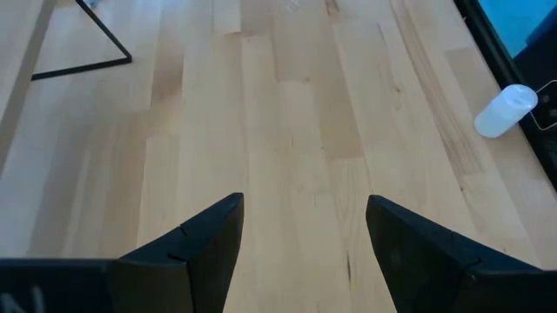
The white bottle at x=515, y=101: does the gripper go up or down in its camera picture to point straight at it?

up

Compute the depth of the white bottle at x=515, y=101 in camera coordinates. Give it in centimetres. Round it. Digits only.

28

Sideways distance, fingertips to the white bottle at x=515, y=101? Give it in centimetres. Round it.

23 to the right

